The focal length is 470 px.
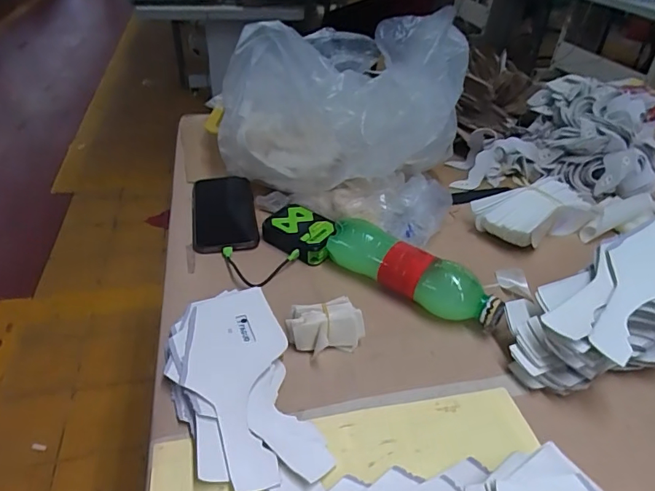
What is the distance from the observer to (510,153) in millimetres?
724

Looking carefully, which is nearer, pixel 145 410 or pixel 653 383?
pixel 653 383

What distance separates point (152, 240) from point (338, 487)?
1.51 metres

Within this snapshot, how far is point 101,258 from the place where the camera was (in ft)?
5.42

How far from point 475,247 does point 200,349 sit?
36.8 cm

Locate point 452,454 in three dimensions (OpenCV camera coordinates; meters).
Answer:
(0.104, 0.173, 0.392)

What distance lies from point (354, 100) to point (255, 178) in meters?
0.20

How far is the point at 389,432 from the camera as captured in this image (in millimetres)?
403

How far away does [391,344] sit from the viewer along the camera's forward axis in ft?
1.60

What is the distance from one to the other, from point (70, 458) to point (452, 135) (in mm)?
1103

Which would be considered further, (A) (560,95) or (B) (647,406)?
(A) (560,95)

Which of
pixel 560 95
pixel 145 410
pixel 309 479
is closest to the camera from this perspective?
pixel 309 479

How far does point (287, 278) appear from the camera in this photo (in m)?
0.56

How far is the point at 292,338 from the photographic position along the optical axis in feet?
1.52

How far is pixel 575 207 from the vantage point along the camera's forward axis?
2.050 ft

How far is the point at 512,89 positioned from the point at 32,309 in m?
1.41

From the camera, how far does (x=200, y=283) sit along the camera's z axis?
544mm

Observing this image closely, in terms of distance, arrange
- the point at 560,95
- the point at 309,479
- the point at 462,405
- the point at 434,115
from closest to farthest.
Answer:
the point at 309,479 < the point at 462,405 < the point at 434,115 < the point at 560,95

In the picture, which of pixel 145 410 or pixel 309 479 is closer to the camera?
pixel 309 479

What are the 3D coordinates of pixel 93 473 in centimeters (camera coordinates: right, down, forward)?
(-54.1, 52.8, 109.4)

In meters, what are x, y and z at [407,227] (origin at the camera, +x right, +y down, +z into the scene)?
(0.099, -0.023, 0.588)

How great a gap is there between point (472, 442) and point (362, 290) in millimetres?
201

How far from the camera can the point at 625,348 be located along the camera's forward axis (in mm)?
401
